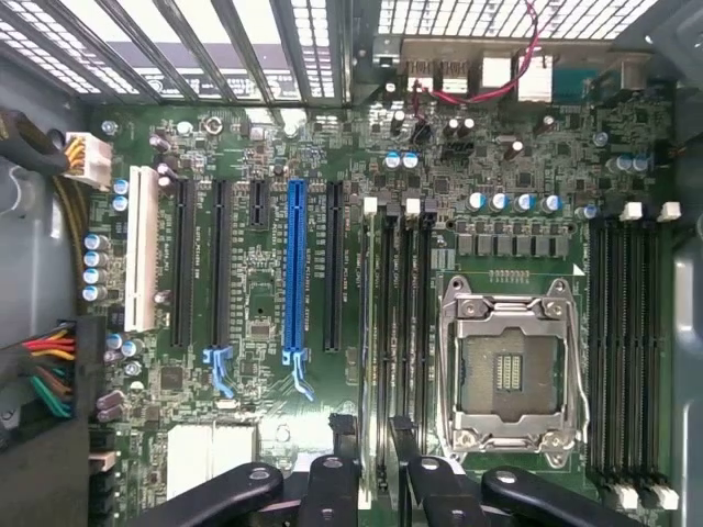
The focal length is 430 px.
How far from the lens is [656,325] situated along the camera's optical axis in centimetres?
23.5

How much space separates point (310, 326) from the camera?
0.775ft

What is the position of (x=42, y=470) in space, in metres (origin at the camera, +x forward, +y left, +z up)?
(0.181, 0.130, -0.085)

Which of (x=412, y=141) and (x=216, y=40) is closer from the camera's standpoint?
(x=216, y=40)

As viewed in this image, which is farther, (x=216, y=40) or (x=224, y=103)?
(x=224, y=103)

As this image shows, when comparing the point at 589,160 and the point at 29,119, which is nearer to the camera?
the point at 29,119

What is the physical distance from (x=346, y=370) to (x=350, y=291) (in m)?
0.043

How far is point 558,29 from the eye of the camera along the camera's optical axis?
0.194 metres

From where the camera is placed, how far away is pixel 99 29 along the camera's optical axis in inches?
6.60

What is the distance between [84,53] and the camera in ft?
0.609

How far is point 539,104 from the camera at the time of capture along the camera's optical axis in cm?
21.5

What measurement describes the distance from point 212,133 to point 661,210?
244mm

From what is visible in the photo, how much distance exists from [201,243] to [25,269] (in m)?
0.081

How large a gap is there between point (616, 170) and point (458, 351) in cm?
13.4

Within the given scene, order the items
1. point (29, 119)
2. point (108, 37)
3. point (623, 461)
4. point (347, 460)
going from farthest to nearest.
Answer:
point (623, 461) > point (29, 119) > point (108, 37) > point (347, 460)

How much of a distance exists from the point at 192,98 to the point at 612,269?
24.7 cm

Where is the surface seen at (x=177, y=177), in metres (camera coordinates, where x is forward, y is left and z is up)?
(0.234, 0.094, 0.050)

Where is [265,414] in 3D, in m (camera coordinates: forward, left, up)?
(0.235, 0.046, -0.079)

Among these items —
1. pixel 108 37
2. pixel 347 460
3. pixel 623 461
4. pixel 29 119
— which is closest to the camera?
pixel 347 460

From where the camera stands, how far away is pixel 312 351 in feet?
0.774

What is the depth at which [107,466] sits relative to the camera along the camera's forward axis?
8.98 inches

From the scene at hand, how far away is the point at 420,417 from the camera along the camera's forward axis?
0.234 metres

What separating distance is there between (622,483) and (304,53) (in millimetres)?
262
